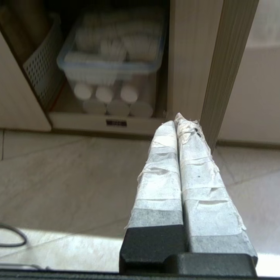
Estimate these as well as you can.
Comparing the spot at pixel column 55, row 163 and the spot at pixel column 6, row 60, the smaller distance from the camera belongs to the spot at pixel column 6, row 60.
From the look of it, the white perforated basket at column 43, row 64 is 34.2 inches from the camera.
The distance separating the white perforated basket at column 43, row 64 and the spot at pixel column 102, row 251 is roughly 24.9 inches.
The depth of the spot at pixel column 114, row 233 is 28.5 inches.
The camera sees the spot at pixel column 102, row 251 at a depth of 27.4 inches.
The extra depth of the spot at pixel column 35, row 153 over the spot at pixel column 27, row 219 is 6.0 inches.
The spot at pixel column 146, row 131 lies at roughly 34.1 inches from the camera.
